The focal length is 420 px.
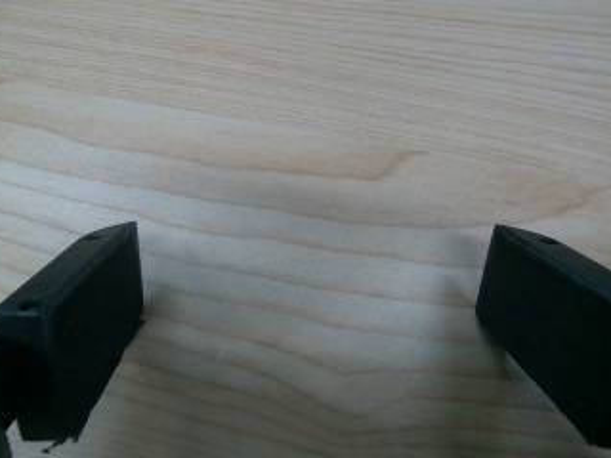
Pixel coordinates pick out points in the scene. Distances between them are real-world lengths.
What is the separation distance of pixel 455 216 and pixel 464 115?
0.038 meters

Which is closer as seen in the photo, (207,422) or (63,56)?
(207,422)

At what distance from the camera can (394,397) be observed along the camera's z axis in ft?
0.303

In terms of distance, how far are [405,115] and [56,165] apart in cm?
10.6

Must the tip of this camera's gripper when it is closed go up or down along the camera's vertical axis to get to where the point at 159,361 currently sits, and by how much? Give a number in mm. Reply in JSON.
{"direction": "down", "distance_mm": 22}

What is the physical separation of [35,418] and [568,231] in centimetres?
12.7

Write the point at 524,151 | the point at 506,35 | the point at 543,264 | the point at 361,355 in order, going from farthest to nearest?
the point at 506,35
the point at 524,151
the point at 361,355
the point at 543,264

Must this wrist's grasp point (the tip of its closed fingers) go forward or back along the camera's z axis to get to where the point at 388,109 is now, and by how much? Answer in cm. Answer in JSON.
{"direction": "forward", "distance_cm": 2.0}

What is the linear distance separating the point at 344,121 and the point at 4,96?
0.110 m

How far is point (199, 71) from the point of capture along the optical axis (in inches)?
5.33

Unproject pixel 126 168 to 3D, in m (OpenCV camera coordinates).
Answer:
(-0.052, -0.017, 0.115)

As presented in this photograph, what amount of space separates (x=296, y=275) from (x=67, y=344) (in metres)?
0.056

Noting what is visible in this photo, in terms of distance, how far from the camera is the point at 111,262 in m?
0.073

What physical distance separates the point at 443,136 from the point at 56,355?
115mm

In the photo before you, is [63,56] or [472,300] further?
[63,56]

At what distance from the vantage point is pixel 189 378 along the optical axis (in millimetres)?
90

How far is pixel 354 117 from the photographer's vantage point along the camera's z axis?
13.0 centimetres

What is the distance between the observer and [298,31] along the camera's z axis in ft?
0.485

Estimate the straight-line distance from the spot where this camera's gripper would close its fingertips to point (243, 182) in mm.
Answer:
27

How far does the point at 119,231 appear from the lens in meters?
0.080

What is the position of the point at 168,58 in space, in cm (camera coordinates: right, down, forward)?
(-4.7, -5.8, 13.7)

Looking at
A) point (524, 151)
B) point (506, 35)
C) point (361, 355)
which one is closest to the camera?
point (361, 355)

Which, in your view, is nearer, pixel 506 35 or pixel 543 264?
pixel 543 264

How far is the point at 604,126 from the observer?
0.134 m

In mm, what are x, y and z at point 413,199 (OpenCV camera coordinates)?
(29, -8, 117)

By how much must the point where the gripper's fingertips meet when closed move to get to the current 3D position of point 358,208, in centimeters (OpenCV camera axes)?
(1.5, -1.4, 0.2)

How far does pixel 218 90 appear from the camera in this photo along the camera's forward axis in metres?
0.132
